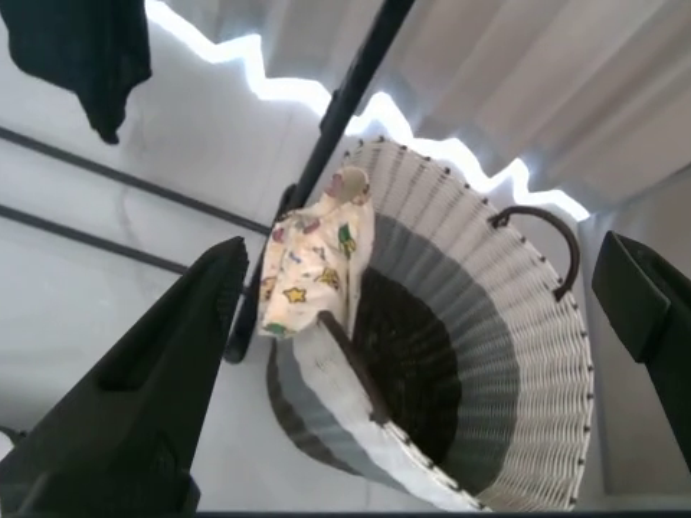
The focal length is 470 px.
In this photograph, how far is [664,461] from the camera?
92.2cm

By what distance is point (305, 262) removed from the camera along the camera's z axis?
0.485 metres

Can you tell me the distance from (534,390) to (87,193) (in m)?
0.854

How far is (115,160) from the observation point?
0.946 metres

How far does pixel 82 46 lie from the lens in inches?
18.92

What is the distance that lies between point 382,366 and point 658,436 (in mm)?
635

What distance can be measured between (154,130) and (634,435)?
1.250 metres

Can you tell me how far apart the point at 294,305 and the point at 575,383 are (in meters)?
0.386

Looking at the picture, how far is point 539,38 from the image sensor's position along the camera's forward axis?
954mm

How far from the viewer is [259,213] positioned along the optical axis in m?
1.012

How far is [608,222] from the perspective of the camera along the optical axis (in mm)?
1291

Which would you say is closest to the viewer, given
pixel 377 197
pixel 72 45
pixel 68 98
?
pixel 72 45

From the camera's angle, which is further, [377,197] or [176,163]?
[176,163]

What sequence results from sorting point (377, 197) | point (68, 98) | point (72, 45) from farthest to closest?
1. point (68, 98)
2. point (377, 197)
3. point (72, 45)

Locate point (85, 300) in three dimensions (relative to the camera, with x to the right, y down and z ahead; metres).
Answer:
(-0.446, 0.071, 0.841)

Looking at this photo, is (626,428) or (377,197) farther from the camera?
(626,428)

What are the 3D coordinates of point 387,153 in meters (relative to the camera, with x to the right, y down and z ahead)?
(0.061, -0.148, 0.649)

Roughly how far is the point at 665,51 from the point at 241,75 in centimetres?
92.9

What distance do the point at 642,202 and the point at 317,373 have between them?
1115mm

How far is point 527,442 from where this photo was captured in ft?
2.039

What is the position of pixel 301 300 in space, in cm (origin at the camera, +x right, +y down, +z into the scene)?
(-4.3, 4.2, 48.1)

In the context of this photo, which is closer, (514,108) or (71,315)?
(71,315)

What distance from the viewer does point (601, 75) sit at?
99.5 centimetres
